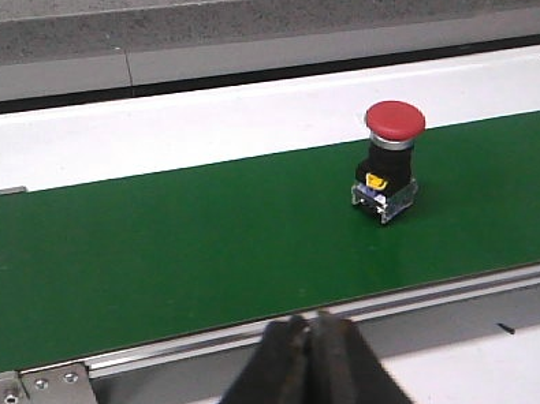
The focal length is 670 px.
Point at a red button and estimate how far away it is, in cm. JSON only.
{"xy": [394, 120], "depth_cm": 41.2}
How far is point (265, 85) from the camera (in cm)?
69.0
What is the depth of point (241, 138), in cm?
62.9
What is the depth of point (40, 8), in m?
0.599
